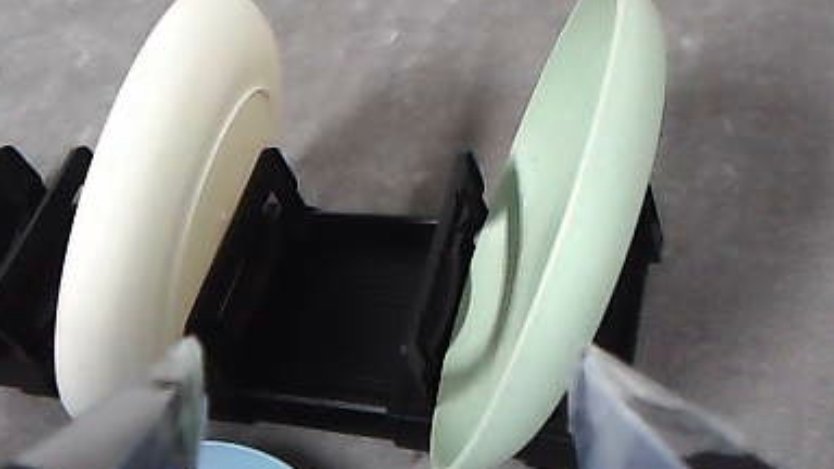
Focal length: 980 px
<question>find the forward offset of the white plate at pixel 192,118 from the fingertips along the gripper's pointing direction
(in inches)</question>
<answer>8.8</answer>
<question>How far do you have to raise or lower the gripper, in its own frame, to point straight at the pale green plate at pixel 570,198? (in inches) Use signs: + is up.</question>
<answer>-1.2</answer>
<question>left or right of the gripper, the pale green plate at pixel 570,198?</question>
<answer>right</answer>
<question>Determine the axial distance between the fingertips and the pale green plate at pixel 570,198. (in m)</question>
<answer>0.141</answer>
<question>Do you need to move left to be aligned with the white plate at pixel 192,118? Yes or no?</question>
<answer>Yes</answer>
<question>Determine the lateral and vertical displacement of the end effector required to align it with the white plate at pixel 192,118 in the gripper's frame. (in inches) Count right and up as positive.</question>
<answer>[-2.8, -1.3]</answer>
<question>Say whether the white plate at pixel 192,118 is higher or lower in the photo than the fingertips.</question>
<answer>Higher</answer>
